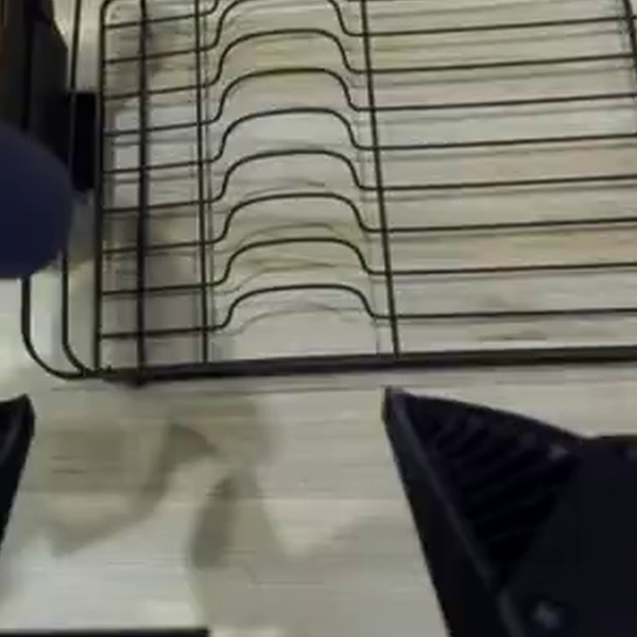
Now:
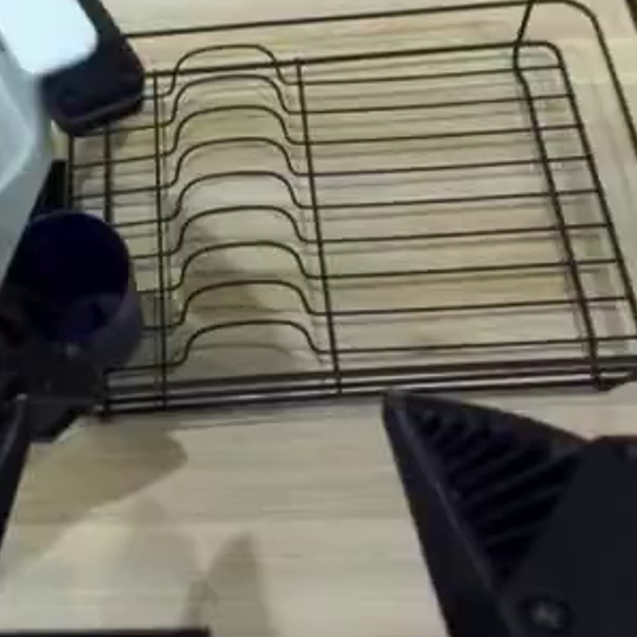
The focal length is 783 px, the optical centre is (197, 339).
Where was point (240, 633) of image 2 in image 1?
[287, 619]
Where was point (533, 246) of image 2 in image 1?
[625, 196]
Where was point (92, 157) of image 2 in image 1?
[126, 86]
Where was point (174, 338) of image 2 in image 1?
[216, 298]
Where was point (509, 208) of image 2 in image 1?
[600, 150]
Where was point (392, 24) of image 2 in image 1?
out of view
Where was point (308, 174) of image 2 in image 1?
[369, 109]
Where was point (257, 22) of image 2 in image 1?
out of view
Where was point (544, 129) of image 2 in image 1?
out of view
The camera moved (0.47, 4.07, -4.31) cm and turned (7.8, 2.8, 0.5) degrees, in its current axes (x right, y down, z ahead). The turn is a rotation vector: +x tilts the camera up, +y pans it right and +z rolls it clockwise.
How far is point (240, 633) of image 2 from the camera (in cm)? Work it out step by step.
Match in image 1: (287, 619)
Lens distortion: small
Corrected for the turn = (287, 619) rotated by (-7.8, -2.8, -0.5) degrees = (256, 744)
Parallax in y = 744 - 633 = 111 px
Pixels from centre = 744 - 339 = 405 px
Depth = (focal length × move down - pixels from centre × move ahead) / parallax = (783 × 4.07 - 405 × (-4.31)) / 111 = (3186.81 - (-1745.55)) / 111 = 4932.36 / 111 = 44.4 cm
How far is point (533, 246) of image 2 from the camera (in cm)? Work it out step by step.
Match in image 1: (625, 196)
Lens distortion: small
Corrected for the turn = (625, 196) rotated by (-7.8, -2.8, -0.5) degrees = (570, 303)
Parallax in y = 303 - 246 = 57 px
Pixels from centre = 303 - 339 = -36 px
Depth = (focal length × move down - pixels from centre × move ahead) / parallax = (783 × 4.07 - (-36) × (-4.31)) / 57 = (3186.81 - 155.16) / 57 = 3031.65 / 57 = 53.2 cm
